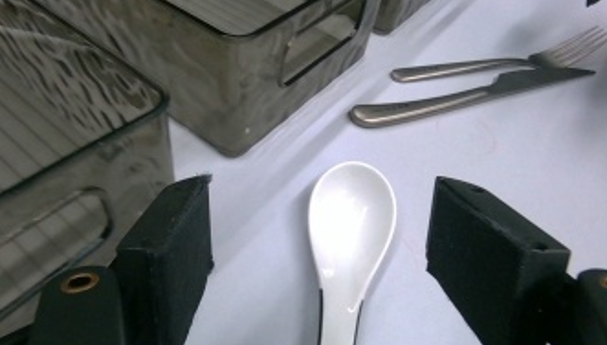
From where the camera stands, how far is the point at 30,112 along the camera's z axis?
21.8 centimetres

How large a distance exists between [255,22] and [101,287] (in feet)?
0.925

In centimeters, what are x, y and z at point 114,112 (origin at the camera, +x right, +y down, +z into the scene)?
(-8.4, -2.6, 17.3)

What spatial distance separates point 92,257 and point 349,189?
0.418 ft

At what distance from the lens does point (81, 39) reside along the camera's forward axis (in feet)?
0.503

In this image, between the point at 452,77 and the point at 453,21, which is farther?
the point at 453,21

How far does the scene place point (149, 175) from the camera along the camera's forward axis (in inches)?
5.93

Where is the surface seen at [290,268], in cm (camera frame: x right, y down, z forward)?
(-0.6, 4.5, 18.7)

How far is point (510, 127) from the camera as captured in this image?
0.912ft

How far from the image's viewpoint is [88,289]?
6.2cm

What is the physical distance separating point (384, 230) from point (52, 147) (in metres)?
0.180

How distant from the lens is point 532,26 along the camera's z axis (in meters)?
0.374

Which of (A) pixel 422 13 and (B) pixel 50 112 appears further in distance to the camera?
(A) pixel 422 13

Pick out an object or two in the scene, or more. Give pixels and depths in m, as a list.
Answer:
- white spoon [347, 226]: 0.205 m

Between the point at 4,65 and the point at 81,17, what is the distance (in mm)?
61

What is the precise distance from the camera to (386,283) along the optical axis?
0.623ft

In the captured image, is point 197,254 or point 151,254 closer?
point 151,254

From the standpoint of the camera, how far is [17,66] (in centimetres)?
22.5
